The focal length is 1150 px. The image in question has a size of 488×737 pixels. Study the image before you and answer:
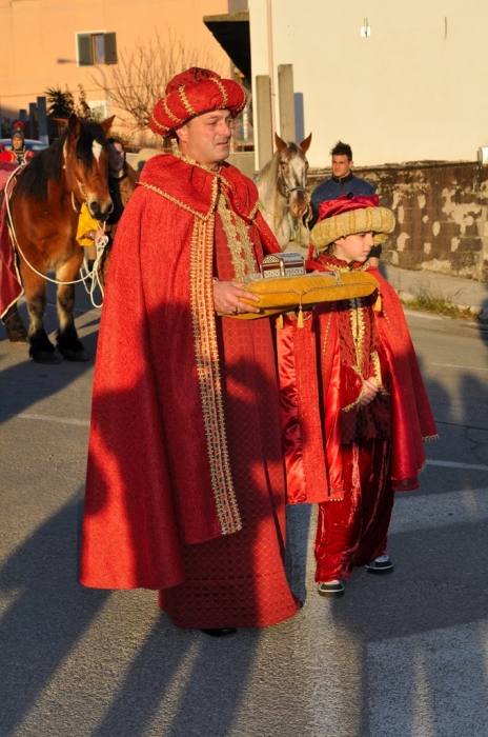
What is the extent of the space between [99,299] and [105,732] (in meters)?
11.2

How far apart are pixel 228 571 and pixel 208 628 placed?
240mm

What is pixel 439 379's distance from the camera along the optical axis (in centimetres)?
995

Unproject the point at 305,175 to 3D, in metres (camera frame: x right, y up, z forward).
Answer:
(0.66, 2.06, 12.27)

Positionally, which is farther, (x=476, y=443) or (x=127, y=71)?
(x=127, y=71)

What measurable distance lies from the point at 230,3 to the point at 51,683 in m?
46.4

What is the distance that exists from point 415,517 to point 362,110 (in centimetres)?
1560

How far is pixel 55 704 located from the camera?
401cm

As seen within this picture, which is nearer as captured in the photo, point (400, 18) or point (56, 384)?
point (56, 384)

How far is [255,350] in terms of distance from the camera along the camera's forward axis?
456cm

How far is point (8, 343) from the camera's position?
37.9ft

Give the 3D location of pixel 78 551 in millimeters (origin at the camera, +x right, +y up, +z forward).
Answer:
(-808, -890, 5617)

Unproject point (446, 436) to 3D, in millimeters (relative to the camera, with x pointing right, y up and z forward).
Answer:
(1392, -466, 7914)

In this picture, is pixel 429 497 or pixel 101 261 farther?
pixel 101 261

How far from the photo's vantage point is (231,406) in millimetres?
4480

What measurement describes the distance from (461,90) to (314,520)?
15.4 meters

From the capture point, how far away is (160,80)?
4356 cm

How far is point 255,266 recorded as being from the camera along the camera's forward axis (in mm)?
4570

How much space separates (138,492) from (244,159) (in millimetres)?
20700

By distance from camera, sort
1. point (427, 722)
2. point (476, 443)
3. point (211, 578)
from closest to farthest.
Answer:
point (427, 722) < point (211, 578) < point (476, 443)

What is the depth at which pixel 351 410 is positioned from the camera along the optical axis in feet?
16.2

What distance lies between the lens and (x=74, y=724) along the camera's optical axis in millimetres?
3859

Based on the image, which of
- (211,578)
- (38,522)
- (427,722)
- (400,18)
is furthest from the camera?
(400,18)
